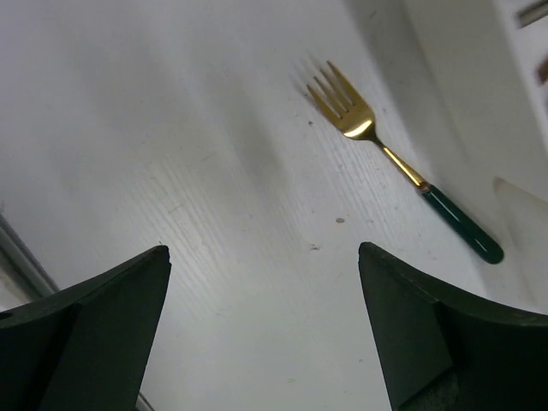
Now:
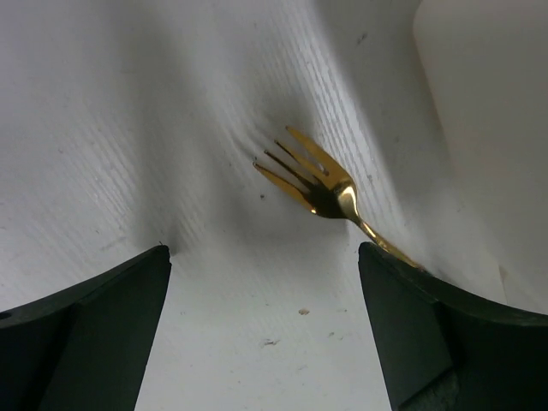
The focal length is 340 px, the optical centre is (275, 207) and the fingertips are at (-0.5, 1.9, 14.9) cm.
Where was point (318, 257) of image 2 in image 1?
[350, 172]
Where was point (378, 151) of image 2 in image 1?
[388, 90]
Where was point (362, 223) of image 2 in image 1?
[382, 145]
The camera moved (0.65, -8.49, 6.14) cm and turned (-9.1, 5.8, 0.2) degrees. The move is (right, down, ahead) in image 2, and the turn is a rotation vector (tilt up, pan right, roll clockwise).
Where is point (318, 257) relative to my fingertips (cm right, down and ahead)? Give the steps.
In image 1: (350, 172)
Lens distortion: small
Without the rotation = (350, 172) rotated by (9.1, -5.8, -0.2) degrees = (316, 117)
Shift in y = 117 - 257 = -140 px
Pixels from centre = 117 - 207 = -90 px
Depth = (focal length * move down - pixels from centre * move ahead) / shift = (340 * (-8.49) - (-90) * 6.14) / (-140) = (-2886.6 - (-552.6)) / (-140) = -2334 / (-140) = 16.7 cm
Right of the camera = (x - centre x) * depth / focal length = (318 - 275) * 16.7 / 340 = 2.1 cm
Down from the camera = (y - centre y) * depth / focal length = (257 - 207) * 16.7 / 340 = 2.5 cm
Offset = (right, down, depth) - fingertips = (2.1, 2.5, 16.7) - (-0.5, 1.9, 14.9) = (2.6, 0.6, 1.8) cm
Between the fingers? maybe
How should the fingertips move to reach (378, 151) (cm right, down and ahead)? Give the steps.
In image 1: (388, 90)
Lens distortion: small
Without the rotation = (388, 90) rotated by (9.1, -5.8, -0.2) degrees = (357, 30)
Shift in y = 30 - 151 = -121 px
Pixels from centre = 30 - 207 = -177 px
Depth = (focal length * move down - pixels from centre * move ahead) / shift = (340 * (-8.49) - (-177) * 6.14) / (-121) = (-2886.6 - (-1086.78)) / (-121) = -1799.82 / (-121) = 14.9 cm
Right of the camera = (x - centre x) * depth / focal length = (378 - 275) * 14.9 / 340 = 4.5 cm
Down from the camera = (y - centre y) * depth / focal length = (151 - 207) * 14.9 / 340 = -2.5 cm
Offset = (right, down, depth) - fingertips = (4.5, -2.5, 14.9) - (-0.5, 1.9, 14.9) = (5.0, -4.4, 0.0) cm
Between the fingers? no
